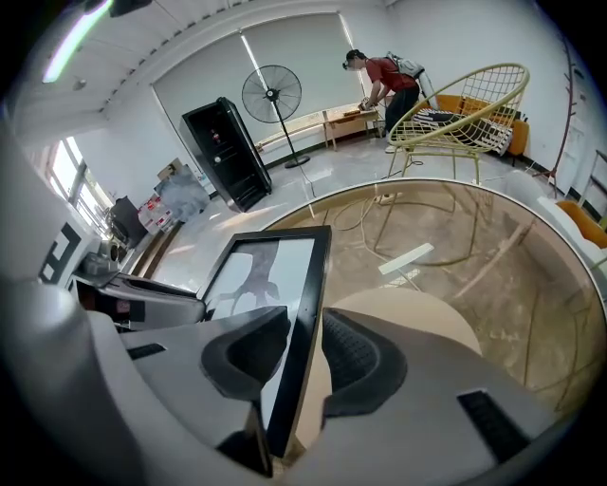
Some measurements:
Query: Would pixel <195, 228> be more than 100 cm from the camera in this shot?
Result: Yep
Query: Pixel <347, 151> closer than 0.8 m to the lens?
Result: Nope
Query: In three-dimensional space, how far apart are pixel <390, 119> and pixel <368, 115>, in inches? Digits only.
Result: 28.3
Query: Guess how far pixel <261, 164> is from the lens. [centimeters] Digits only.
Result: 153.3
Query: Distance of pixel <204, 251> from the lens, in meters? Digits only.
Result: 1.179
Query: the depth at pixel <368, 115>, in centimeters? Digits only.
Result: 158.0
